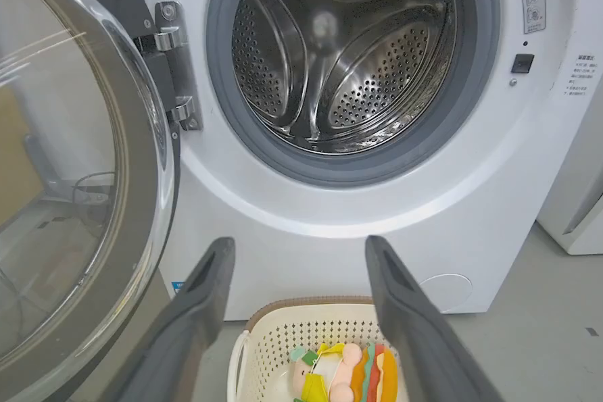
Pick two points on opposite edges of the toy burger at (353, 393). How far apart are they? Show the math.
Physical size ≈ 15.2 cm
Edge pixels: (295, 393), (396, 393)
Size in pixels = 396 − 295 = 101 px
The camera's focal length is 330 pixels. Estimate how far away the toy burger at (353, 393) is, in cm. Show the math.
Depth = focal length × physical size ÷ size in pixels = 330 × 15.2 ÷ 101 = 49.7 cm
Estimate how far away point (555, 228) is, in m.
0.842
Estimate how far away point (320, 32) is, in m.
0.695
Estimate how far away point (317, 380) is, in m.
0.494
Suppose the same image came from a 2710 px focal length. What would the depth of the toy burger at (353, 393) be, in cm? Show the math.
Depth = focal length × physical size ÷ size in pixels = 2710 × 15.2 ÷ 101 = 407.8 cm
